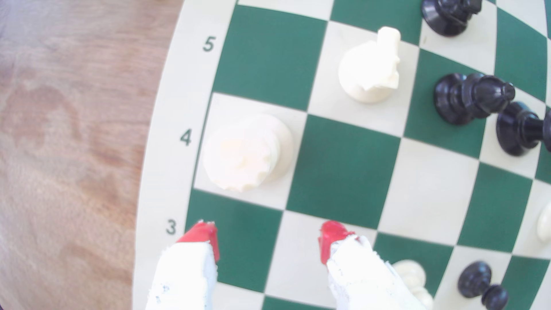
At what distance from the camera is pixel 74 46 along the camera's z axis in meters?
0.129

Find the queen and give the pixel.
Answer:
(247,153)

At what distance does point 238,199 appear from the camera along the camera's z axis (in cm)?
13.3

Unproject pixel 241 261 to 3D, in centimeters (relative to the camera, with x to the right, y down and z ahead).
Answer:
(-1.9, 3.9, 13.5)

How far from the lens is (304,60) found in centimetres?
12.7

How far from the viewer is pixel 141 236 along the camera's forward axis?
0.136 m

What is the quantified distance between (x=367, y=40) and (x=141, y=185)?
0.106m

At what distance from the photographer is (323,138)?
13.0cm

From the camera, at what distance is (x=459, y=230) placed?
13.1 cm

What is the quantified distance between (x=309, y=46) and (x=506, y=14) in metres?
0.099

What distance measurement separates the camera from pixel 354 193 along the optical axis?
13.1 centimetres

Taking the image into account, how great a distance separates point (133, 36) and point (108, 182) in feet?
0.210

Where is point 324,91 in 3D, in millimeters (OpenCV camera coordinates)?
(13, -26, 128)

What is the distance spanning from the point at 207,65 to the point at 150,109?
2.9 centimetres

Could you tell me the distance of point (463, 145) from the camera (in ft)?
0.419
